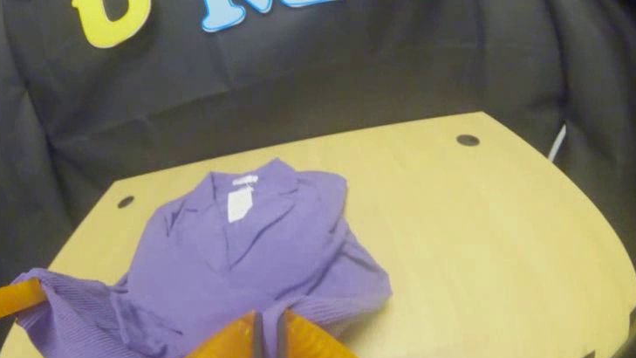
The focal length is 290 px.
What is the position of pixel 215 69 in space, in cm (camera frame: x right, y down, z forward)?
(-23.6, -30.7, 60.2)

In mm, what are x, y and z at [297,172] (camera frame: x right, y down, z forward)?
(-39, -15, 549)

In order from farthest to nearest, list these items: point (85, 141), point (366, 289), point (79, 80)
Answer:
point (85, 141)
point (79, 80)
point (366, 289)

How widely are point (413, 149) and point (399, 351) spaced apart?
0.45m

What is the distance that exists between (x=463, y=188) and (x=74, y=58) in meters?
1.07

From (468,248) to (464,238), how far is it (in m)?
0.02

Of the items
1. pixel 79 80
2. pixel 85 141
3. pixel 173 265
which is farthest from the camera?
pixel 85 141

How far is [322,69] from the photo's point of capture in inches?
23.89

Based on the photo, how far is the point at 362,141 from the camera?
0.65 m

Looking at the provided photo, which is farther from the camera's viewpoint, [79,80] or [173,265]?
[79,80]

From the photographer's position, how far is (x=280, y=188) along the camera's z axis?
509 millimetres

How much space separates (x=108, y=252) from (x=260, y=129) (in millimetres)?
490

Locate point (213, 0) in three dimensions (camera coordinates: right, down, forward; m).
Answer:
(-0.218, -0.482, 0.498)

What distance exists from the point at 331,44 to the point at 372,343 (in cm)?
62.8

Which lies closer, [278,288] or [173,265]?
[278,288]

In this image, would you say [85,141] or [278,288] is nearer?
[278,288]

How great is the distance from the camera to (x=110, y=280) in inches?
13.84

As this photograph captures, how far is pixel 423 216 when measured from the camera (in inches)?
16.04

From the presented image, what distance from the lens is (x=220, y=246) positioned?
1.310ft

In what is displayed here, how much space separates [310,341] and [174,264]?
0.34 meters

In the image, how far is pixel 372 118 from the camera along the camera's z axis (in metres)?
0.68

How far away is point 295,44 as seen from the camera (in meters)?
0.57

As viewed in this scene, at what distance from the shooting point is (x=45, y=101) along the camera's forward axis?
591 mm
